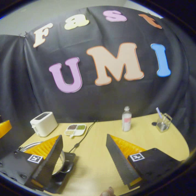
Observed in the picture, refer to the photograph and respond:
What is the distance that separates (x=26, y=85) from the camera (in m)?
0.659

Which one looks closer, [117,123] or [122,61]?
[122,61]

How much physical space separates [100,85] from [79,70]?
0.653 ft

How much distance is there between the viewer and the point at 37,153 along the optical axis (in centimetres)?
6.5

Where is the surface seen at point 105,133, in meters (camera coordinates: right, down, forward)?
(0.058, 0.262, 0.528)

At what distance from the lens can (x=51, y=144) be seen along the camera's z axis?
0.094 metres

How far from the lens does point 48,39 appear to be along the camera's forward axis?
0.525 m

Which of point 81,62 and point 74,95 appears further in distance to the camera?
point 74,95

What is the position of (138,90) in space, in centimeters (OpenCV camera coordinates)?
(31.0, -6.5, 60.7)

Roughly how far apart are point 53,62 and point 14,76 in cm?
43.3

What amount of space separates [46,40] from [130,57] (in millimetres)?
746

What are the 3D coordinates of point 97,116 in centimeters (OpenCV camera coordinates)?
(-0.5, 17.8, 70.9)

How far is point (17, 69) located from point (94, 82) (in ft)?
2.591

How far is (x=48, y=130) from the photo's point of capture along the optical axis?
0.508 meters

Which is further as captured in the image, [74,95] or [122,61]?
[74,95]

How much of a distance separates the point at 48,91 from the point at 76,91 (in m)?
0.268

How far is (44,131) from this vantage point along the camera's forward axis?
1.546 ft

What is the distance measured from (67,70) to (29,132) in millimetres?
712

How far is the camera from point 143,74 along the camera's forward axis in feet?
1.849

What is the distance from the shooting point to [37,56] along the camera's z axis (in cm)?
57.5

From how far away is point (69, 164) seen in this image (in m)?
0.238
